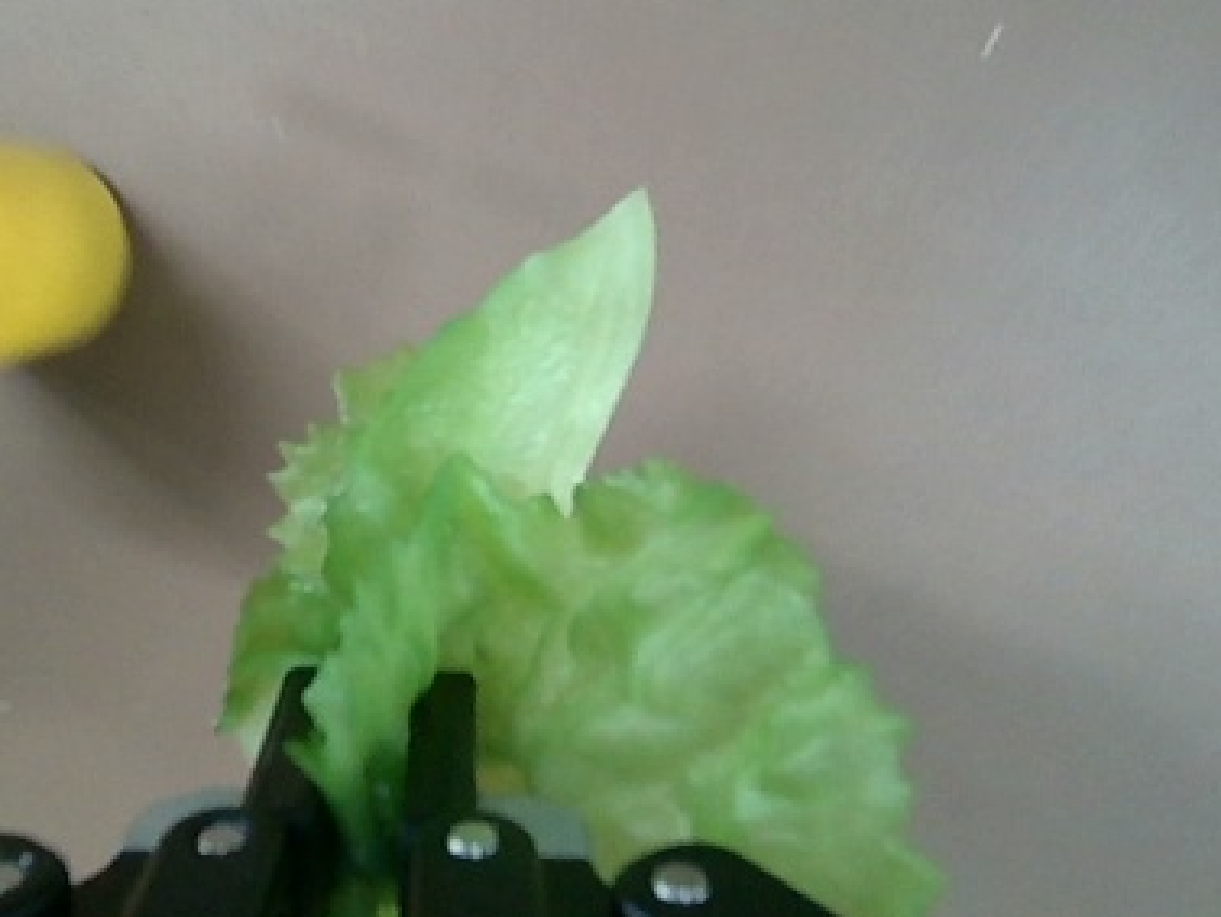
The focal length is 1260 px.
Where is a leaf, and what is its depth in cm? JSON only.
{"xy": [555, 581], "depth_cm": 15.4}
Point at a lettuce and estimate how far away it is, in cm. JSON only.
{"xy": [639, 646], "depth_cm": 15.4}
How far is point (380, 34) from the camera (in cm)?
27.6
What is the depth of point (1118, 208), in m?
0.264
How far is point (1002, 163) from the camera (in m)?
0.266
